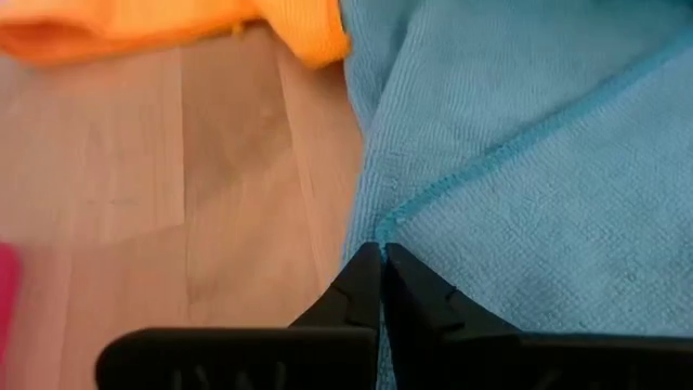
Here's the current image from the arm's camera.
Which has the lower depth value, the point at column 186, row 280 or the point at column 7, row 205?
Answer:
Looks like the point at column 186, row 280.
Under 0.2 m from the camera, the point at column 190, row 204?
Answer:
Yes.
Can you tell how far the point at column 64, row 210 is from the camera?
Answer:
Somewhere near 0.148 m.
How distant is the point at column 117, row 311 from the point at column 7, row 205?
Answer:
Straight line: 0.081 m.
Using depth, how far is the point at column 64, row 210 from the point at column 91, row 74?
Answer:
Estimated: 0.078 m.
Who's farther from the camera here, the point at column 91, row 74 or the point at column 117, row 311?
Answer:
The more distant is the point at column 91, row 74.
